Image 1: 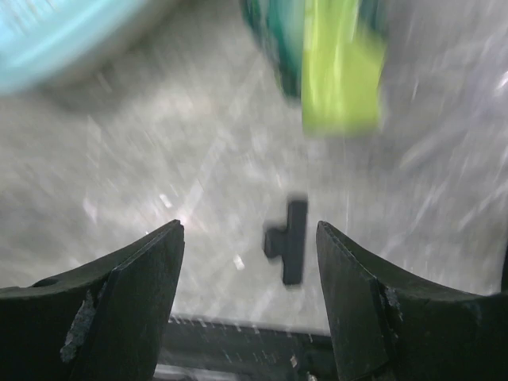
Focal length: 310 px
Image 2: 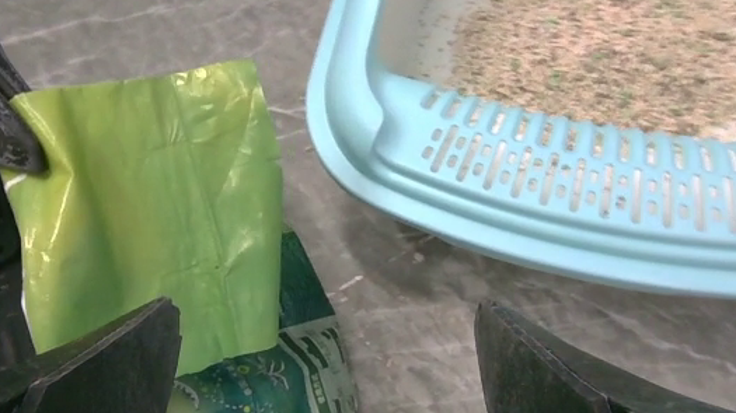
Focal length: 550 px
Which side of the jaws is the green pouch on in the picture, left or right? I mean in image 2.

Left.

